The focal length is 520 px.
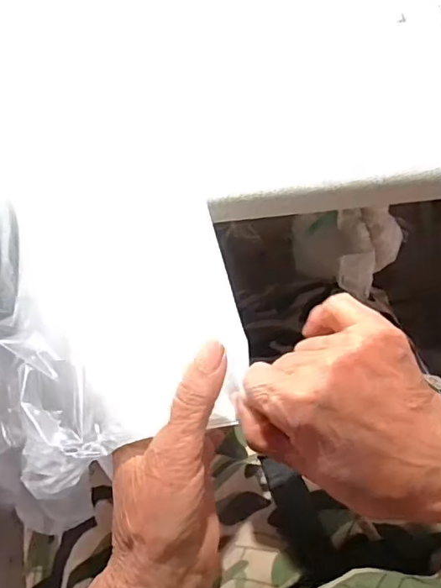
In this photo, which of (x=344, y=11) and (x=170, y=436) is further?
(x=344, y=11)

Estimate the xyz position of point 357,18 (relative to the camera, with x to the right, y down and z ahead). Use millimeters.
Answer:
(95, -183, 383)

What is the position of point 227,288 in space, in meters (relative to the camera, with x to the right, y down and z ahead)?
(0.005, -0.001, 0.294)

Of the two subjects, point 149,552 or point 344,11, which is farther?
point 344,11

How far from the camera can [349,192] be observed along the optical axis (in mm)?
352

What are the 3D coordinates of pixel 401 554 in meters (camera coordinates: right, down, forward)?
(0.100, 0.144, 0.260)

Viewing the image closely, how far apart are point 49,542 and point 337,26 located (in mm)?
439

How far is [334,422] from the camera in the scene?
215mm

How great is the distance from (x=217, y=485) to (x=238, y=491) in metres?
0.023

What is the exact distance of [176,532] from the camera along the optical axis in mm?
223

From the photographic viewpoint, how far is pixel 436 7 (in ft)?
1.241

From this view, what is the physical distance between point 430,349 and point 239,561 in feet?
2.358

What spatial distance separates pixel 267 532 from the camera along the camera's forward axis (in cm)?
29.0

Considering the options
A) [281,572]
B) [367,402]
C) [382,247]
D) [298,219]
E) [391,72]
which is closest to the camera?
[367,402]

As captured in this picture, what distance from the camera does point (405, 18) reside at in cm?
37.7

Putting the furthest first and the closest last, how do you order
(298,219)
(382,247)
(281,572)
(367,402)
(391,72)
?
(298,219) > (382,247) > (391,72) > (281,572) > (367,402)

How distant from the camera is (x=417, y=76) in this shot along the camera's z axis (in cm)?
37.1

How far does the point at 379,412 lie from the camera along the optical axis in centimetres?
21.8

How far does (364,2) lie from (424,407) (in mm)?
290

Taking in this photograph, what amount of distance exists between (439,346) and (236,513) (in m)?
0.682

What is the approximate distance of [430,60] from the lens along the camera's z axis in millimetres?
369

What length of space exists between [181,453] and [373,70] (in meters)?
0.296

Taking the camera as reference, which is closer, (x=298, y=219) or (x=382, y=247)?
(x=382, y=247)
